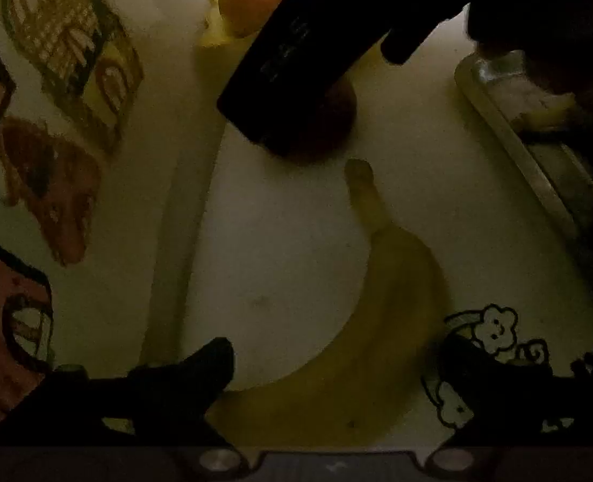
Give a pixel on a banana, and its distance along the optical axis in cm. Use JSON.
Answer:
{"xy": [360, 321], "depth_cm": 16.2}

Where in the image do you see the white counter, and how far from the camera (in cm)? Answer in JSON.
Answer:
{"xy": [279, 251], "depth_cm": 20.3}

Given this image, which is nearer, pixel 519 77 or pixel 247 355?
pixel 247 355

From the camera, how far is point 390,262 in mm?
174

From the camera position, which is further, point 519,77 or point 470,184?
point 519,77

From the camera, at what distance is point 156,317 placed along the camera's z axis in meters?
0.184

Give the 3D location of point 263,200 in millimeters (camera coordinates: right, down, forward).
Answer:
(-19, -23, 226)

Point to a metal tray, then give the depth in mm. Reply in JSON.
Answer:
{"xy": [537, 165], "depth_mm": 172}

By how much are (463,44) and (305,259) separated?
0.207m

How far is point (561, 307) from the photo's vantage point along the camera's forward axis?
140mm

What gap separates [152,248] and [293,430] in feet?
0.365

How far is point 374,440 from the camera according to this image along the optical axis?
5.46 inches

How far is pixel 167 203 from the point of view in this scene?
21.1cm

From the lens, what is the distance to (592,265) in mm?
136

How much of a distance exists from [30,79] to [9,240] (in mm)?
68

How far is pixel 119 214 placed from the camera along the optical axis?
0.174m

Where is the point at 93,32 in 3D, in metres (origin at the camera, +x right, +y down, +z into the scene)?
(-0.107, -0.107, 0.167)

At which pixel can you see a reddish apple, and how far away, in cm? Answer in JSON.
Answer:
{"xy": [333, 122], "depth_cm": 24.1}

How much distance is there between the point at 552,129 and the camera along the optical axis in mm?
182

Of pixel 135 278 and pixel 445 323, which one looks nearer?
pixel 445 323

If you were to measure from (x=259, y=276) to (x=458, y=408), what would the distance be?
112 millimetres
